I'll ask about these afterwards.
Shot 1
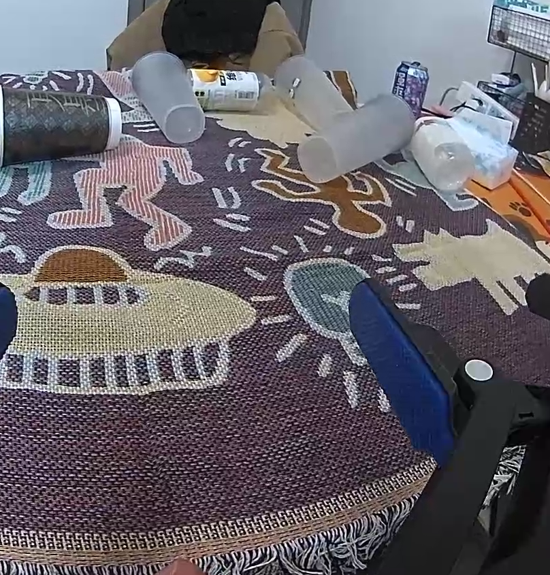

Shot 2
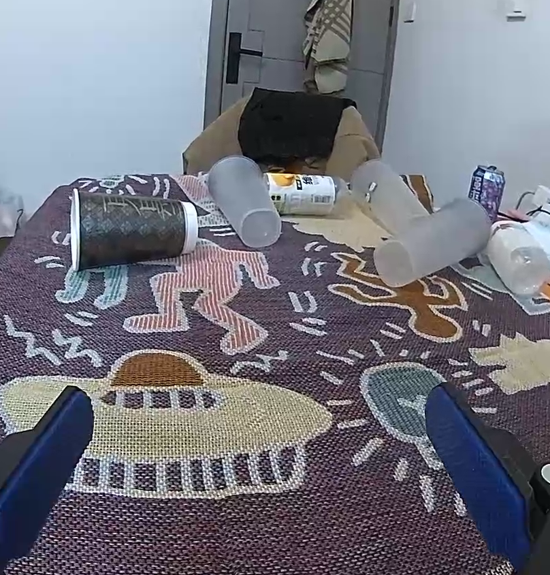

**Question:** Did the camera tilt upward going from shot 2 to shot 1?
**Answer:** No

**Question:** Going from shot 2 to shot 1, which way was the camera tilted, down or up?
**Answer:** Down

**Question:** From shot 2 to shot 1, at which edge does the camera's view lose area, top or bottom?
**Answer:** Top

